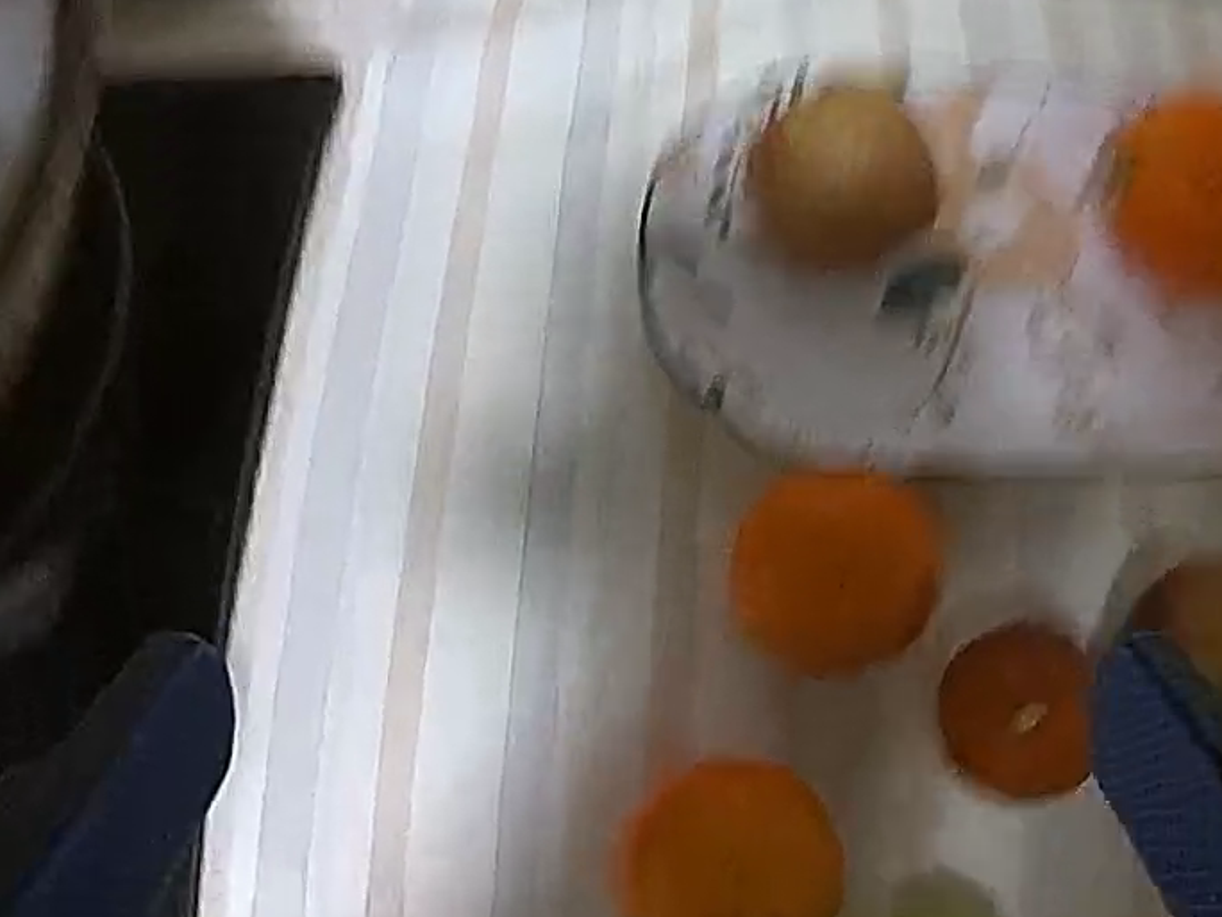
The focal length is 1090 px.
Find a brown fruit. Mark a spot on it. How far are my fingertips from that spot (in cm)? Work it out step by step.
Where the fingertips would meet: at (650, 609), depth ~ 13.1 cm
Brown fruit: at (840, 174), depth ~ 34.6 cm
Forward = object depth - fingertip depth = 34.6 - 13.1 = 21.5 cm
Right of the fingertips ~ 6.1 cm
Down from the fingertips ~ -8.3 cm
Total distance = sqrt(forward**2 + right**2 + down**2) = sqrt(21.5**2 + 6.1**2 + (-8.3)**2) = 23.8 cm
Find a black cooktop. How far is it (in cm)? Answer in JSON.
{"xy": [215, 167], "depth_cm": 41.8}
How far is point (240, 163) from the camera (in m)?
0.418
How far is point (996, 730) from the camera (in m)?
0.274
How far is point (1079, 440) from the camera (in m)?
0.349
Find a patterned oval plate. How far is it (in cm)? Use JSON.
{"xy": [999, 344], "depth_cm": 37.2}
